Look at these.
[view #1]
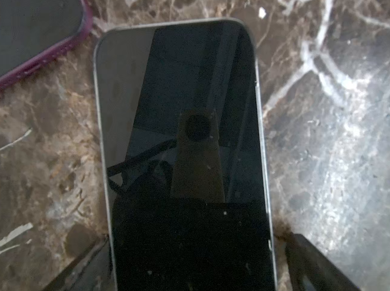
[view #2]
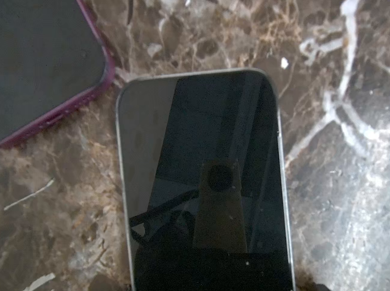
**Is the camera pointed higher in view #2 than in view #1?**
yes

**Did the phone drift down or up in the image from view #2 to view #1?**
up

